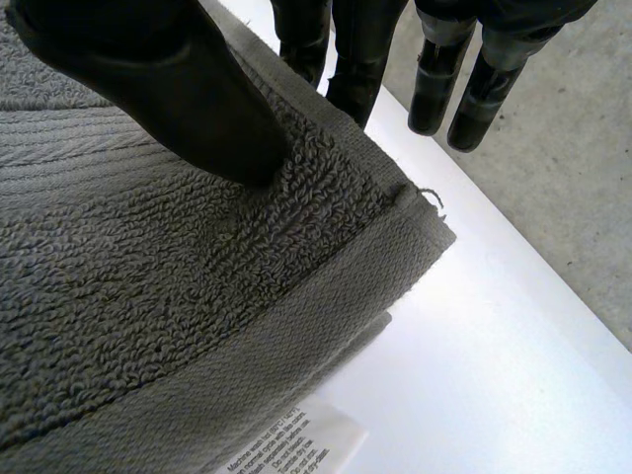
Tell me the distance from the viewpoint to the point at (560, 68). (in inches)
Approximately 17.4 inches.
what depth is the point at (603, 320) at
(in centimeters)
Around 45.2 centimeters.
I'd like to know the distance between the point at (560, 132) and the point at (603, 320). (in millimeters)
My estimate is 226 millimeters.
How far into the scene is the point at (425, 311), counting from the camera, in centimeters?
It's about 26.7 centimeters away.
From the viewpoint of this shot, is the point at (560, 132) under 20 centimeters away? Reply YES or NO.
NO
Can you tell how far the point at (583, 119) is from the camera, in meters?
I'd estimate 0.436 meters.
